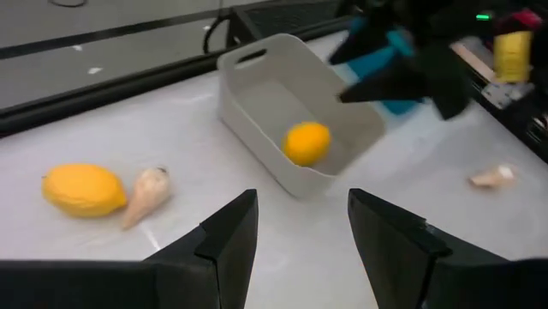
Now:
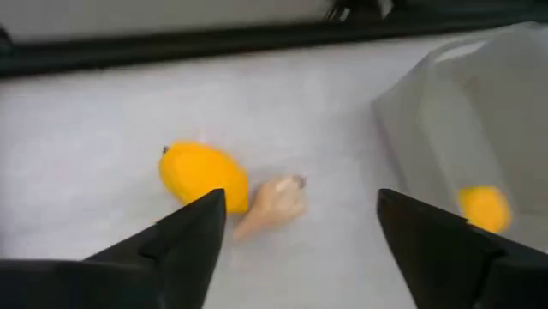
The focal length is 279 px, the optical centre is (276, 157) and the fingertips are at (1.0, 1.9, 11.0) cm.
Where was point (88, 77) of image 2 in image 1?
out of view
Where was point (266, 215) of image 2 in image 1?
[141, 199]
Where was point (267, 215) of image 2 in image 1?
[141, 199]
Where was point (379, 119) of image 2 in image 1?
[221, 117]
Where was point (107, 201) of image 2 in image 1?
out of view
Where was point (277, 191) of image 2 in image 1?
[143, 178]
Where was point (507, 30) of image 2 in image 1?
[270, 38]
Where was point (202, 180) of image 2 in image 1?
[75, 184]
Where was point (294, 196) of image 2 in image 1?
[155, 177]
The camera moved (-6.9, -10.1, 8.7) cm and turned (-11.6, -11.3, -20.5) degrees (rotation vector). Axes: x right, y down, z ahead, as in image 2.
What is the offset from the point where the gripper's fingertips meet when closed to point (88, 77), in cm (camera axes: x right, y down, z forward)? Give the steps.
In image 1: out of view, so can't triangulate
Depth ≈ 22.2 cm
Right of the camera ≈ -15.2 cm
Down from the camera ≈ -6.4 cm
Offset = (right, down, depth) - fingertips = (-15.2, -6.4, 22.2) - (1.0, 1.9, 11.0) = (-16.2, -8.3, 11.2) cm
Between the fingers? no
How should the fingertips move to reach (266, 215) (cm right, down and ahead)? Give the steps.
In image 1: (141, 199)
Lens distortion: small
Without the rotation = (141, 199) rotated by (11.6, 11.3, 20.5) degrees = (206, 105)
Shift in y = 105 - 215 = -110 px
Pixels from centre = 105 - 157 = -52 px
Depth = (focal length × move down - pixels from centre × move ahead) / shift = (279 × (-10.1) - (-52) × 8.7) / (-110) = (-2817.9 - (-452.4)) / (-110) = -2365.5 / (-110) = 21.5 cm
Right of the camera = (x - centre x) × depth / focal length = (266 - 276) × 21.5 / 279 = -0.8 cm
Down from the camera = (y - centre y) × depth / focal length = (215 - 157) × 21.5 / 279 = 4.5 cm
Offset = (right, down, depth) - fingertips = (-0.8, 4.5, 21.5) - (1.0, 1.9, 11.0) = (-1.8, 2.6, 10.5) cm
Between the fingers? no
